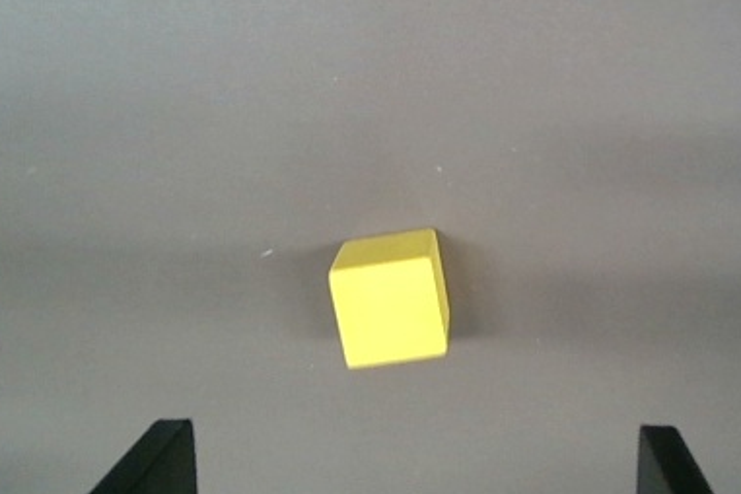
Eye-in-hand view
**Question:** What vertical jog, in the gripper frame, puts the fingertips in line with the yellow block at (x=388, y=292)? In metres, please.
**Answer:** It's 0.021 m down in the gripper's frame.

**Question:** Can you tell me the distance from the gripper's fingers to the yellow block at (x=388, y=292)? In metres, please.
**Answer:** I'd put it at 0.195 m.

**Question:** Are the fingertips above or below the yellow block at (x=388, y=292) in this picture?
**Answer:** The fingertips appear below the yellow block at (x=388, y=292) in the picture.

